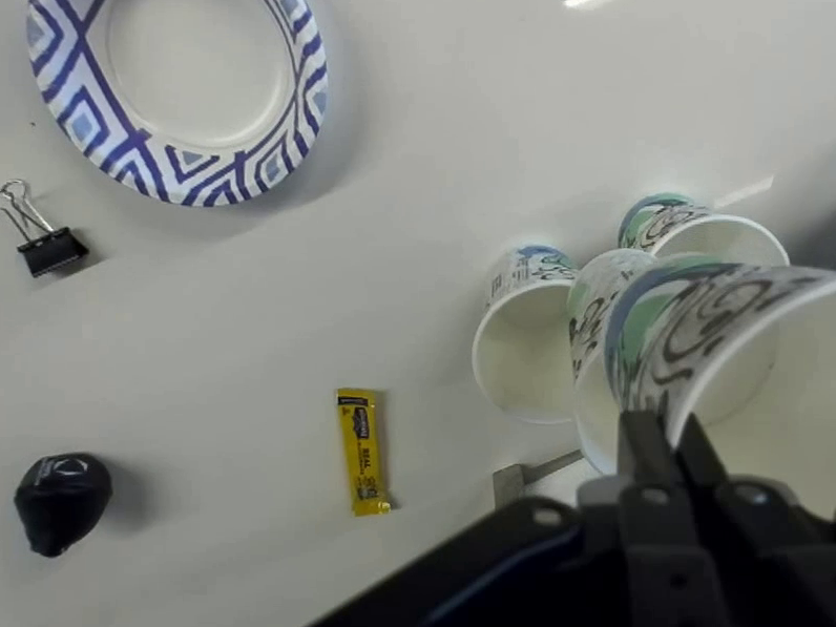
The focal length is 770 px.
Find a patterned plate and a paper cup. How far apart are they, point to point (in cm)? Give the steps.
Patterned plate: at (180, 67), depth ≈ 43.9 cm
Paper cup: at (521, 343), depth ≈ 49.1 cm
Gap in the image plane ≈ 24.9 cm
Depth gap = 49.1 − 43.9 = 5.2 cm
Total distance = √(gap in the image plane² + depth gap²) = √(24.9² + 5.2²) = 25.4 cm
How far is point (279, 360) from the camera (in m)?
0.534
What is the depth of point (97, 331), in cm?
51.1
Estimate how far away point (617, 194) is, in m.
0.503
